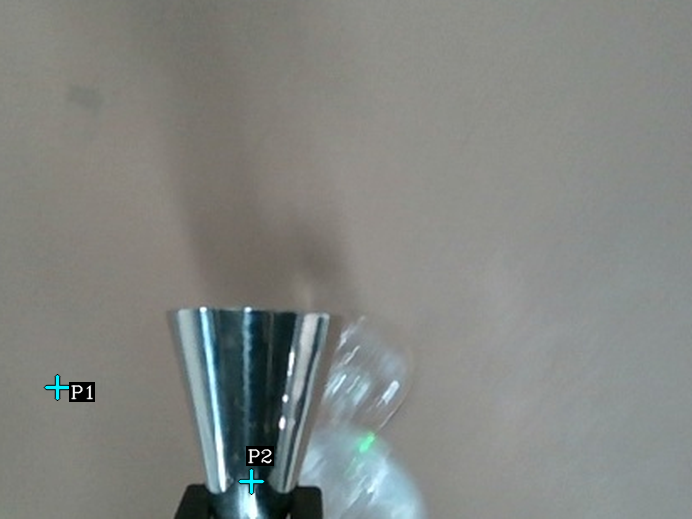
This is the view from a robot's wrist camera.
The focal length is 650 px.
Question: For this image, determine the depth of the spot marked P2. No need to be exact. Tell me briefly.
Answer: About 13 cm from the camera.

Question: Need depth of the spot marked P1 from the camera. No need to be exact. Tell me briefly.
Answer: Close to 39 cm.

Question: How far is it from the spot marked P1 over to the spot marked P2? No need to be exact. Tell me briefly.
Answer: Just about 30 cm.

